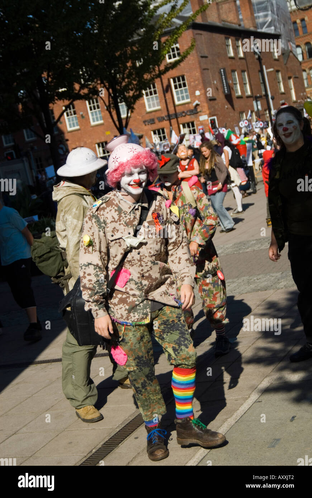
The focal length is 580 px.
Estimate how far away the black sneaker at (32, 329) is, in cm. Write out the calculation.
Edges: (37, 319), (37, 341)
Real size parallel to the image plane ≈ 29.0 cm
Size in the image = 341 − 319 = 22 px
Distance from the camera = focal length × real size ÷ size in the image = 580 × 29.0 ÷ 22 = 764.5 cm
